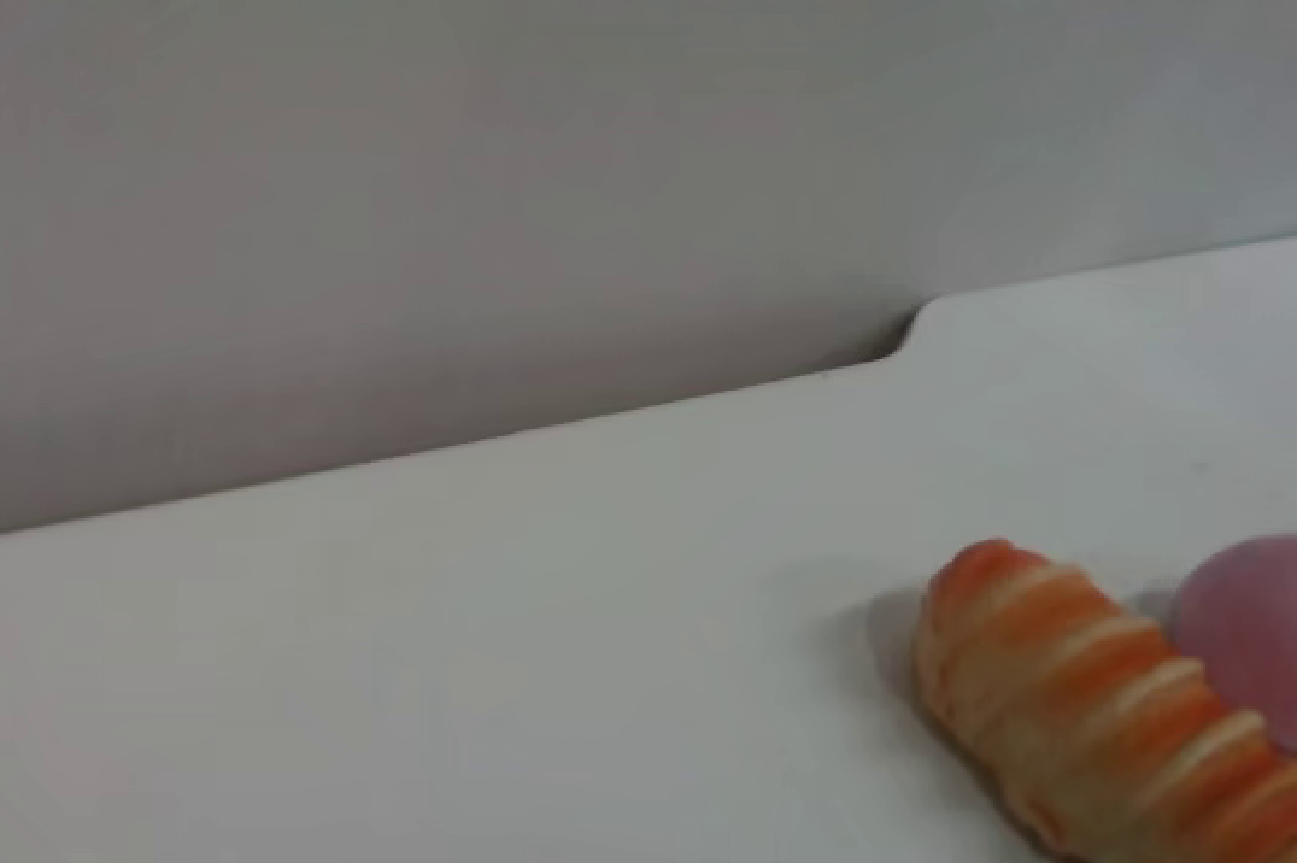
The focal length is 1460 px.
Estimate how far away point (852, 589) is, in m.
0.390
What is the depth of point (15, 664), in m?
0.291
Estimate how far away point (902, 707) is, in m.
0.362
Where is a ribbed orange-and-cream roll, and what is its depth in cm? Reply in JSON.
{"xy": [1107, 741], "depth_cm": 32.8}
